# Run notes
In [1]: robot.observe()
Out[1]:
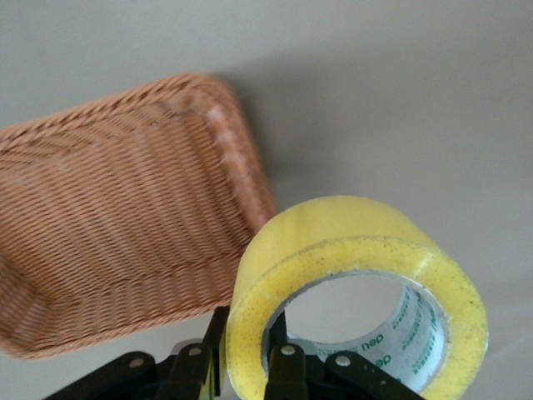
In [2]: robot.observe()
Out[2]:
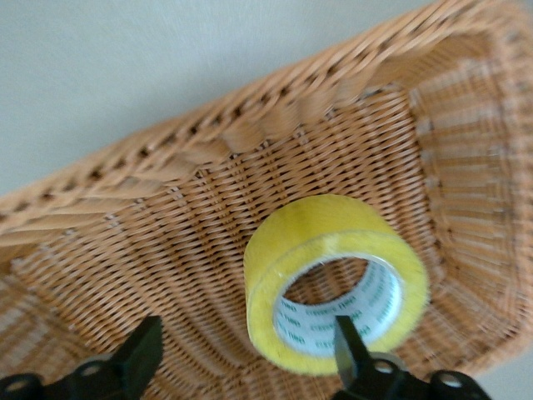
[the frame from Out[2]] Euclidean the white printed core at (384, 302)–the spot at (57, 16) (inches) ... 10
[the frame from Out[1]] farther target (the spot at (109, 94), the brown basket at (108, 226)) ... brown basket at (108, 226)
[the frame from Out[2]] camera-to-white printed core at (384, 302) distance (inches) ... 8
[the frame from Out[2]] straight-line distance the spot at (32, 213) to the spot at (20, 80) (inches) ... 3
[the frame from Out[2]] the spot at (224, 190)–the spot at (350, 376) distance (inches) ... 5
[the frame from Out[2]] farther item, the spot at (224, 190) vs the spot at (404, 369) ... spot at (224, 190)
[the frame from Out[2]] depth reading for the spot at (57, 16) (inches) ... 6
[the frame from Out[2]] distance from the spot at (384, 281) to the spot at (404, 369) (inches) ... 4
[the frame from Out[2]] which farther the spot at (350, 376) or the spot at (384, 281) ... spot at (384, 281)
